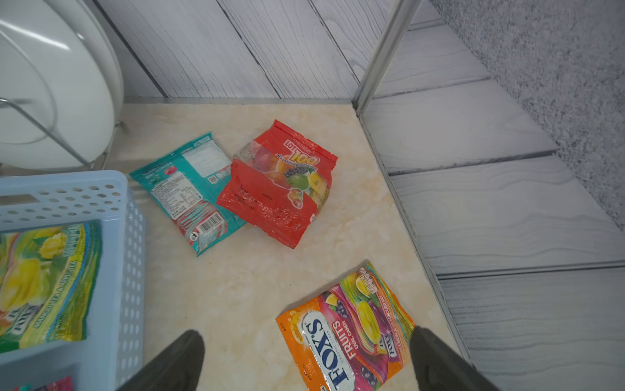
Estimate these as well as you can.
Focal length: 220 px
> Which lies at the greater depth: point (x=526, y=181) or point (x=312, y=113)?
Point (x=312, y=113).
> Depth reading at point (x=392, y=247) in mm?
388 millimetres.
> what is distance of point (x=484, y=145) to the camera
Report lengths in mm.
334 millimetres.
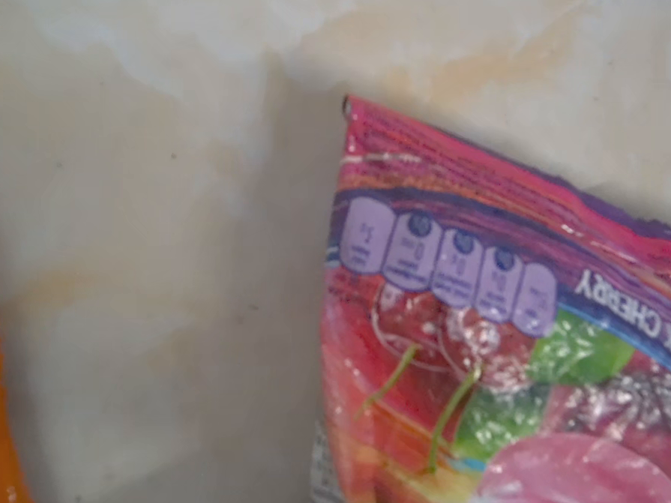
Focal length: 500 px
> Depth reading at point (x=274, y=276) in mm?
103 millimetres.
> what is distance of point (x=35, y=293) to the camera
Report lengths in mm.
94 millimetres.
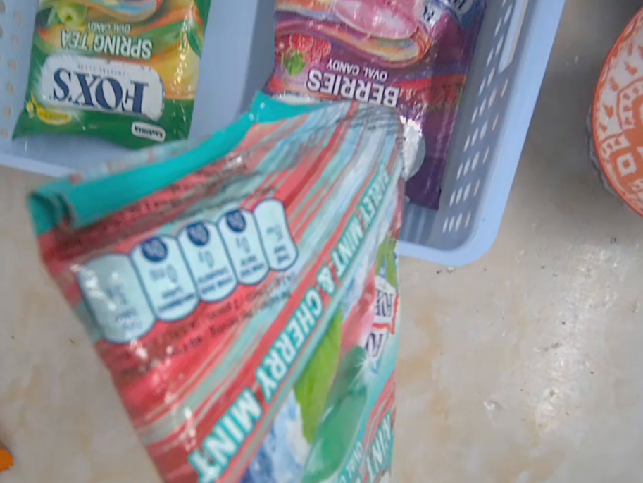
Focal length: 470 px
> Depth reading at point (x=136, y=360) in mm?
58 millimetres.
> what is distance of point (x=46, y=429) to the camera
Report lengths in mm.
331 millimetres.
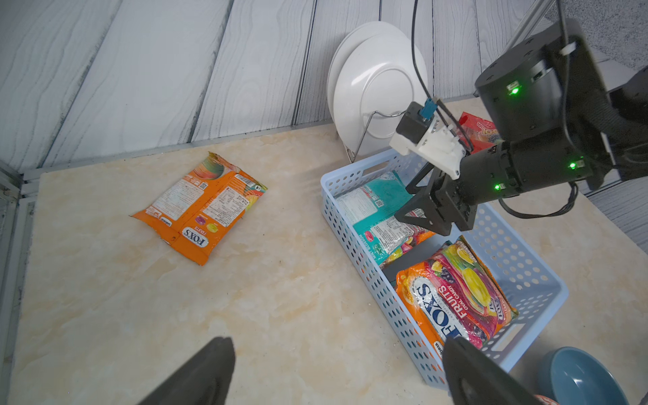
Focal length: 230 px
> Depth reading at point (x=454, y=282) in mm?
323 millimetres.
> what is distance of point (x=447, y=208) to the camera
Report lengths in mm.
266 millimetres.
